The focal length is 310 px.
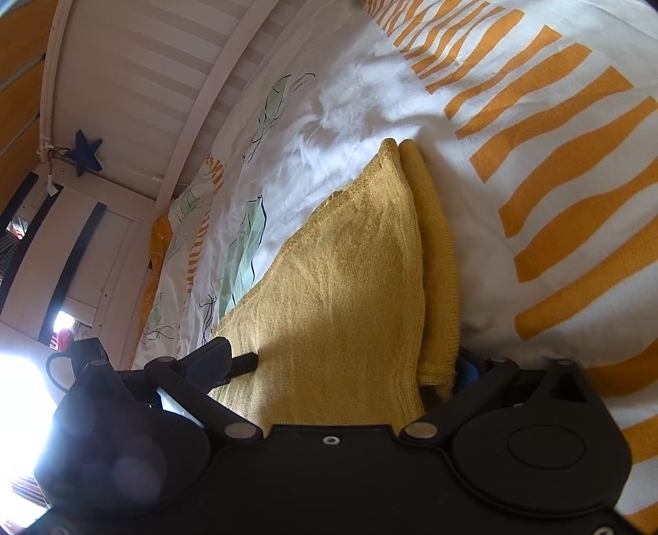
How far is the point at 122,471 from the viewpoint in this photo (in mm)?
37

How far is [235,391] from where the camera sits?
0.275m

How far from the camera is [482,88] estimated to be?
14.3cm

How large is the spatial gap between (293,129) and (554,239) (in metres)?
0.451

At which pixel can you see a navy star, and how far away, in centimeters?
(84, 159), 102.8 centimeters

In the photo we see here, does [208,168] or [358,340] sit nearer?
[358,340]

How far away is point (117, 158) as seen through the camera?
111.9 cm

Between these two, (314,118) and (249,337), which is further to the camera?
(314,118)

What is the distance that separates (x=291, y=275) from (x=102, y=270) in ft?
4.249

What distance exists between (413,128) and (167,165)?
4.429ft

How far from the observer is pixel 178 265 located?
0.927 metres

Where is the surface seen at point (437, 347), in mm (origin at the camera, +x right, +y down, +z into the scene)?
(41, 30, 112)

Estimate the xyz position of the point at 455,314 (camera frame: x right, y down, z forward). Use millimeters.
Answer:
(49, 18, 116)

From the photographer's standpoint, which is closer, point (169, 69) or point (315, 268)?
point (315, 268)

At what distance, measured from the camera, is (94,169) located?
1098mm

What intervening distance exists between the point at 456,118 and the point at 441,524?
0.608 ft

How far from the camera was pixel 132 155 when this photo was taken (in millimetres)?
1127

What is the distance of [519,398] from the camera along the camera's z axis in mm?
74
